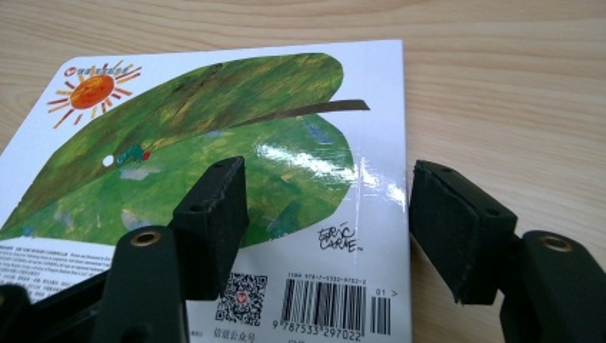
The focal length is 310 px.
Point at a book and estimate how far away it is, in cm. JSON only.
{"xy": [137, 117], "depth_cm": 15.5}
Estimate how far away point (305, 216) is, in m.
0.098
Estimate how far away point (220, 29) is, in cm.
18.4
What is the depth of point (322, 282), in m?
0.088
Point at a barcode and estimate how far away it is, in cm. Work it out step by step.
Position in the image: (322, 303)
Opposite edges: (285, 299), (364, 311)
Size in the image = √((364 - 285)² + (311 - 299)²) = 80 px
Physical size ≈ 2.2 cm
Distance = focal length × physical size / size in the image = 310 × 2.2 / 80 = 8.5 cm
